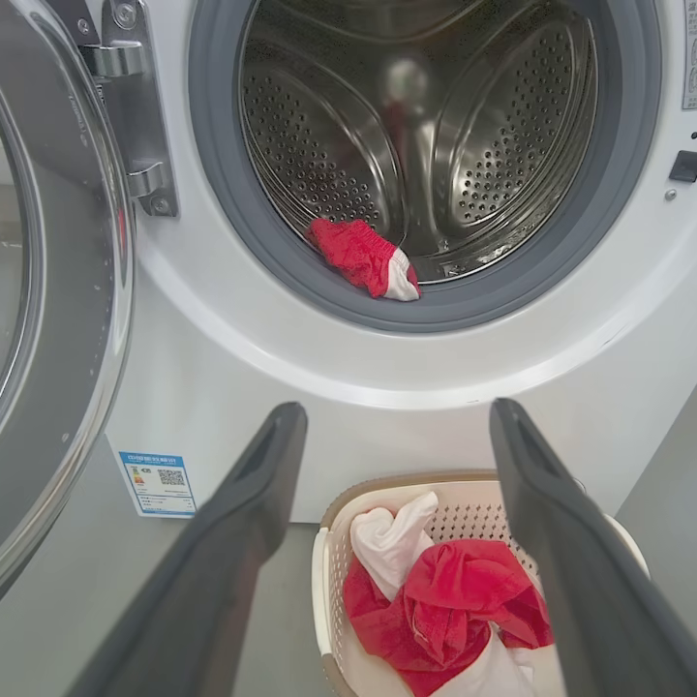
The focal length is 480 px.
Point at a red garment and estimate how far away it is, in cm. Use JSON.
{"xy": [423, 630], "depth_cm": 40.6}
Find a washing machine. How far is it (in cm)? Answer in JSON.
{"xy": [67, 163], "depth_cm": 25.7}
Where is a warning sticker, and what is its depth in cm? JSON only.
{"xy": [161, 495], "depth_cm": 52.9}
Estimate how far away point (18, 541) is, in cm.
18.8
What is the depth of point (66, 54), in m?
0.245
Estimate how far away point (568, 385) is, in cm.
45.4
